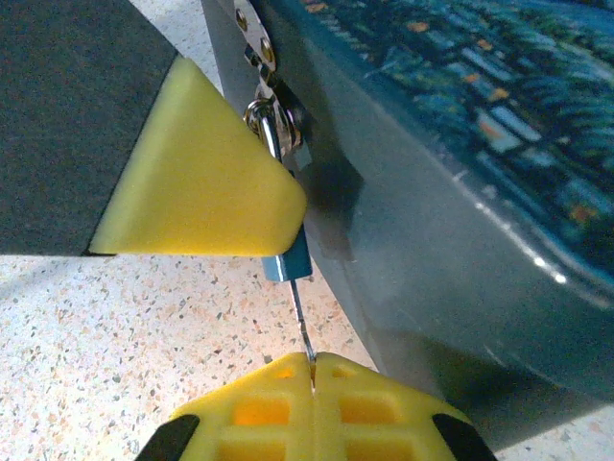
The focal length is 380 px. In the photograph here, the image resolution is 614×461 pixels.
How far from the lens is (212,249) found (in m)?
0.07

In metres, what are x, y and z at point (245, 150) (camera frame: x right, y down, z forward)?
(-0.012, -0.016, 0.072)

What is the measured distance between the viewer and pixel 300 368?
0.08 metres

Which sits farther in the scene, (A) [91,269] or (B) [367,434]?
(A) [91,269]

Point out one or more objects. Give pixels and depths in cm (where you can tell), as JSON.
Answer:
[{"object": "key", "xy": [299, 322]}, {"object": "padlock", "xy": [289, 264], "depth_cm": 8.6}]

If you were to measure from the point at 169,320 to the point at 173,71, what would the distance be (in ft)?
0.43

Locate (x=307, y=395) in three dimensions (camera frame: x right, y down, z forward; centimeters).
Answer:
(0.0, 3.0, 7.0)

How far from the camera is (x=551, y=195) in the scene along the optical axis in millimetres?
36

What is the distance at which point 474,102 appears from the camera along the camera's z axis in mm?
45

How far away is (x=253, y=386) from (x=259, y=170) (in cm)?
4.3

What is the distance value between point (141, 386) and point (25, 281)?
109mm

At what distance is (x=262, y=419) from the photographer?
0.241 feet

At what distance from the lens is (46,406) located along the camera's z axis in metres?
0.17

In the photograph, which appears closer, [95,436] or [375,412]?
[375,412]

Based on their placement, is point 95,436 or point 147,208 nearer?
point 147,208

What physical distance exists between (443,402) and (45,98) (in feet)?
0.27

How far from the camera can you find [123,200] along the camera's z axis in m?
0.06

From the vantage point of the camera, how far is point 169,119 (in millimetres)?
62
